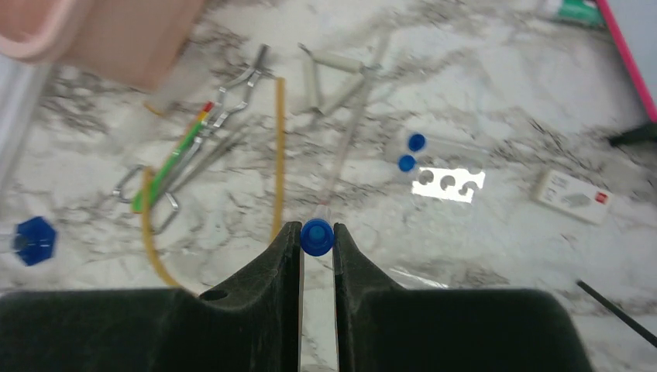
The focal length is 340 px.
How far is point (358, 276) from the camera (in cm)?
8.6
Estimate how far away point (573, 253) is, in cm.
30.3
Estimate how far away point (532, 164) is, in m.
0.31
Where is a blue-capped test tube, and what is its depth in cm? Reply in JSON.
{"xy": [318, 238], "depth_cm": 12.5}
